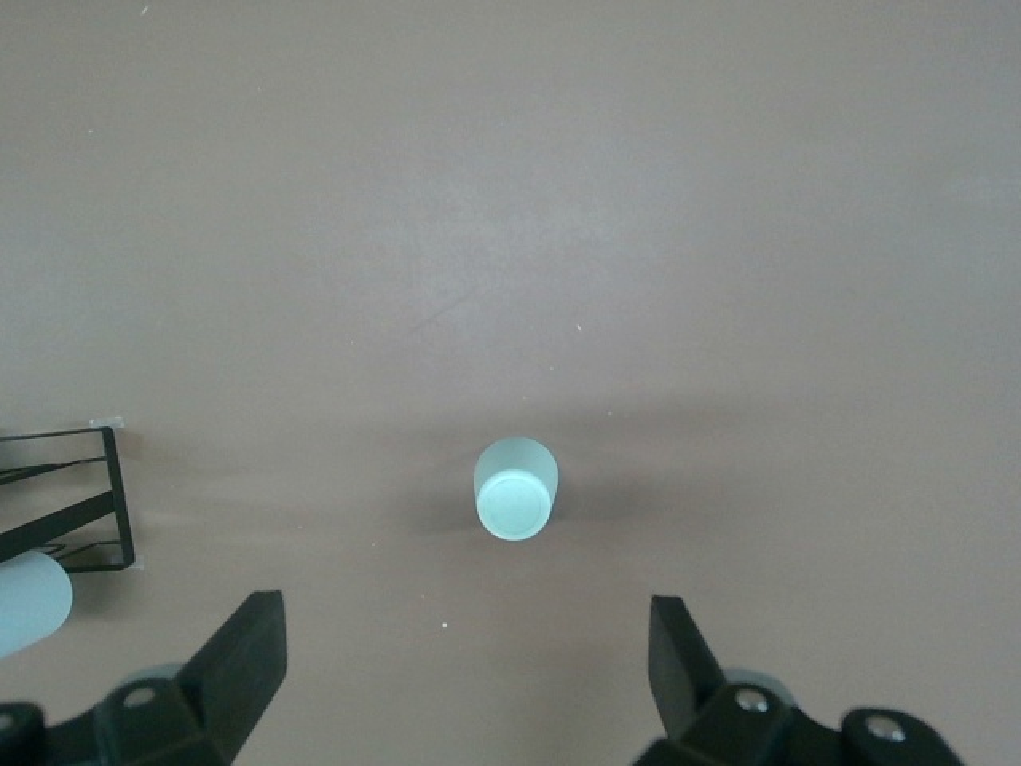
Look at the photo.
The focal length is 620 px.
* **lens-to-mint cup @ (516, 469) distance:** 47 centimeters
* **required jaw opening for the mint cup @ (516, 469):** 6 centimeters
